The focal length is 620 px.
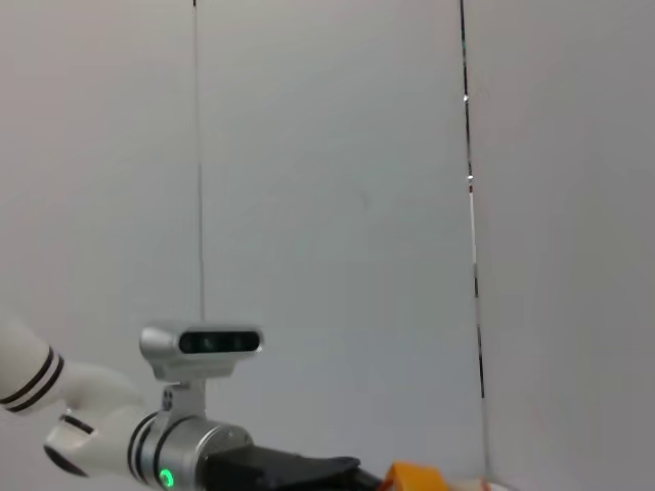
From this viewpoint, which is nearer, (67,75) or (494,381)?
(67,75)

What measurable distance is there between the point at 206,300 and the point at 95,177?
0.21 m

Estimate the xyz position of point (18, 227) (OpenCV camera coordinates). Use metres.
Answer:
(-0.394, -0.024, 0.782)

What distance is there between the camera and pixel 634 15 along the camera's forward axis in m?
0.68

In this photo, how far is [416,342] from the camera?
0.94 metres

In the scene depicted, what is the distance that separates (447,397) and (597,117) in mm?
459

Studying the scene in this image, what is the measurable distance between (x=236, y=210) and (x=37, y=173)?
0.25 metres

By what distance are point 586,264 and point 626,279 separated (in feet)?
0.20

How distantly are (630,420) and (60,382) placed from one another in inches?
23.42

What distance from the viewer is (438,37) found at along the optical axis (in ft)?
3.19

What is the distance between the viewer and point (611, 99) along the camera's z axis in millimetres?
712

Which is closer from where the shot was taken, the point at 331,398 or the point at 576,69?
the point at 576,69

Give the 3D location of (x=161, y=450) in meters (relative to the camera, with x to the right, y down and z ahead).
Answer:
(-0.127, 0.150, 0.459)

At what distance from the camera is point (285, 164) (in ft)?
2.93

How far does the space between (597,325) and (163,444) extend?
20.69 inches

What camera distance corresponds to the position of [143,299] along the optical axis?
82.4 centimetres

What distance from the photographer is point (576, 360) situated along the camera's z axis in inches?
30.73

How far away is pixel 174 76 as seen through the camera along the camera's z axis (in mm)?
850

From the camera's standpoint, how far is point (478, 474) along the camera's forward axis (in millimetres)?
957

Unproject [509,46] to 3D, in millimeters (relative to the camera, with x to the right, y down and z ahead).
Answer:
(247, -283, 882)
